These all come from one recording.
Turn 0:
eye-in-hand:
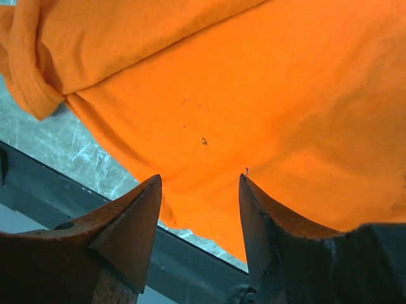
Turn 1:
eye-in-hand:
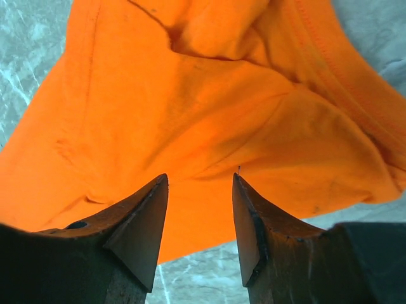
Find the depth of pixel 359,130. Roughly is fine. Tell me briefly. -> Around 14 centimetres.
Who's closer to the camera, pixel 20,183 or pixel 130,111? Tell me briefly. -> It's pixel 130,111.
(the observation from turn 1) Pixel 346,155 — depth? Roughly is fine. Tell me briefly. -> Roughly 15 centimetres from the viewpoint.
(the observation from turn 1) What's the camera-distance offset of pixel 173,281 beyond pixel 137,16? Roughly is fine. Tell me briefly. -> About 11 centimetres further away.
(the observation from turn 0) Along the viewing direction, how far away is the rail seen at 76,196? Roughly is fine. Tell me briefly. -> That's 36 centimetres.
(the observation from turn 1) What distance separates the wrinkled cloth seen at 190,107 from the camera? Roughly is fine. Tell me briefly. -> Its depth is about 16 centimetres.
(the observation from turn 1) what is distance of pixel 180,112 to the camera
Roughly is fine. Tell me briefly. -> Estimated at 17 centimetres.
